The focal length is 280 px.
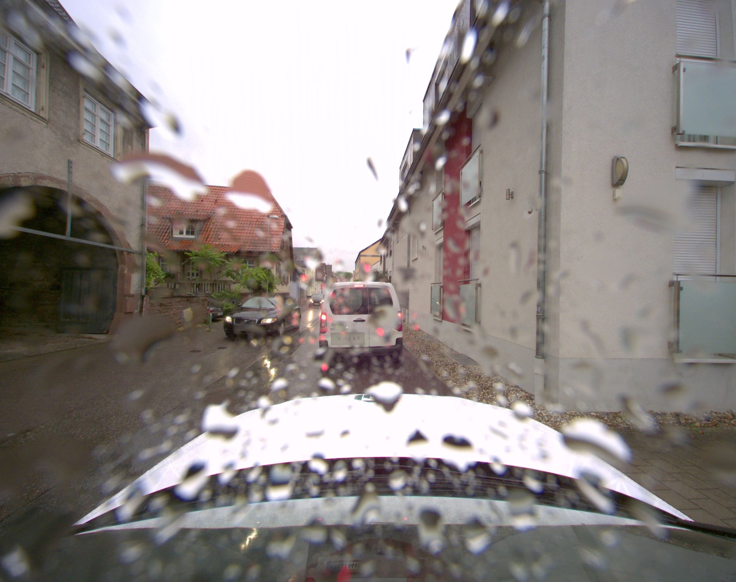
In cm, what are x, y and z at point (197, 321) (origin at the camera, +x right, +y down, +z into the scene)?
(-741, 135, 1163)

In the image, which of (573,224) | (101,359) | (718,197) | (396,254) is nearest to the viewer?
(573,224)

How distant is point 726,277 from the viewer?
12.7 feet

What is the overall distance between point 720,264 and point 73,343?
13523 millimetres

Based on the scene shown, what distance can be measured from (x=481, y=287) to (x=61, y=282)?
1191 cm

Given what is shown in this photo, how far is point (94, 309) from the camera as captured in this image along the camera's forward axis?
819cm

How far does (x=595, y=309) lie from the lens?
3709mm

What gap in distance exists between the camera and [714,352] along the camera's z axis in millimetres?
3949

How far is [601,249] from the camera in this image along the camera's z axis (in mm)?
3745

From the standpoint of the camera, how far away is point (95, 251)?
8.20 metres

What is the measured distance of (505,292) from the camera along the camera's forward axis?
4945 millimetres

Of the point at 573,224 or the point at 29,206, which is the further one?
the point at 29,206

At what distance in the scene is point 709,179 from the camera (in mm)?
3817

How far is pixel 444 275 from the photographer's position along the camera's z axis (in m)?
8.39

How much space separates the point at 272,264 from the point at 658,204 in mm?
17568

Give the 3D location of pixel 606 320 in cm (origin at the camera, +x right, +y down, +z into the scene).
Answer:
(316, 41, 374)

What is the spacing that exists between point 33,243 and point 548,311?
1331 cm

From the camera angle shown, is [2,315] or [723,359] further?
[2,315]

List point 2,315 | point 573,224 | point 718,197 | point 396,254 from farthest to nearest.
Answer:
point 396,254 > point 2,315 > point 718,197 > point 573,224

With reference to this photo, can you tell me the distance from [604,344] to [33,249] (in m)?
14.0

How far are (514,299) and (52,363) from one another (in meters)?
8.82

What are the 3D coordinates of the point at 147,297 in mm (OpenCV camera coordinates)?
(-7464, 259, 9098)

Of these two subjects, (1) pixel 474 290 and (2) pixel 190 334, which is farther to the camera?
(2) pixel 190 334
